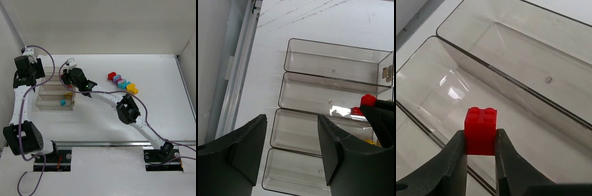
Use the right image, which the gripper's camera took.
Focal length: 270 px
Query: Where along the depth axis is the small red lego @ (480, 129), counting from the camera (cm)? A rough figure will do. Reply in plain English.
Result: The small red lego @ (480, 129) sits about 13 cm away.
